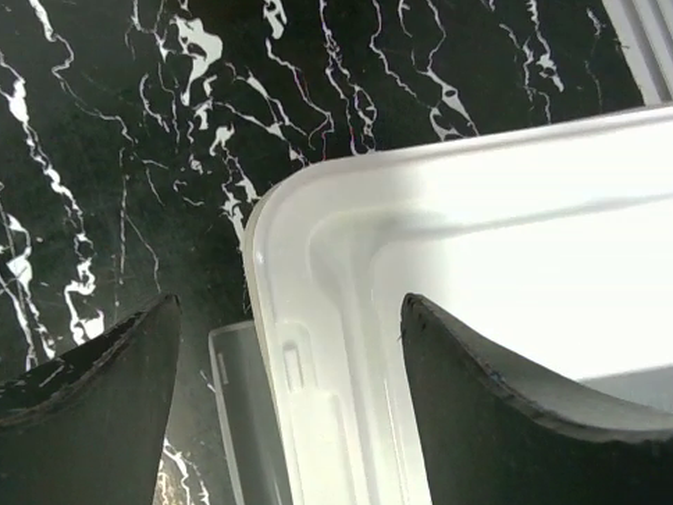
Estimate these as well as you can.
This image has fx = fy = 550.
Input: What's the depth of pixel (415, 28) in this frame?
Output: Looks like 0.357 meters.
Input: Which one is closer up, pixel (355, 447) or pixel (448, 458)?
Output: The closer one is pixel (448, 458).
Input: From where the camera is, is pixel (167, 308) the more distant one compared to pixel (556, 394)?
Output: yes
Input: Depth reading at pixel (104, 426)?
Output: That's 0.089 meters.
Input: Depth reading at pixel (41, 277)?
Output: That's 0.344 meters.
